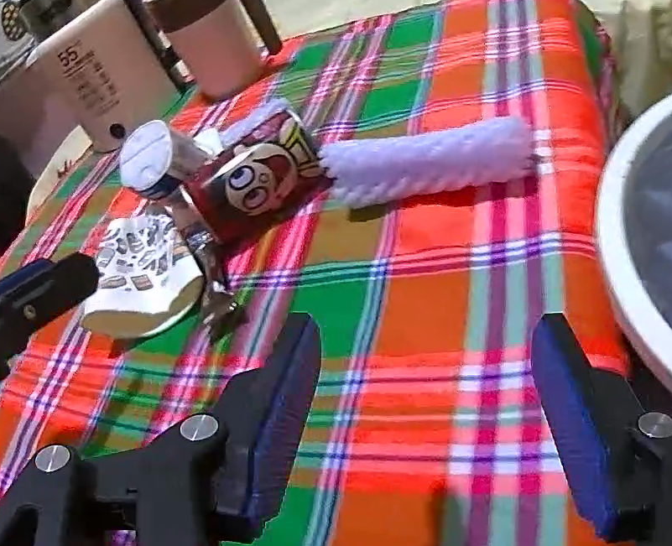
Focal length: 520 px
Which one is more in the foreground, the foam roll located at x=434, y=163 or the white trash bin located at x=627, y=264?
white trash bin
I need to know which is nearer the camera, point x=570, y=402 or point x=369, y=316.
point x=570, y=402
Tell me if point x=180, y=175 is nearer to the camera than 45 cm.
Yes.
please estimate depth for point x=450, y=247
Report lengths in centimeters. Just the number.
19.4
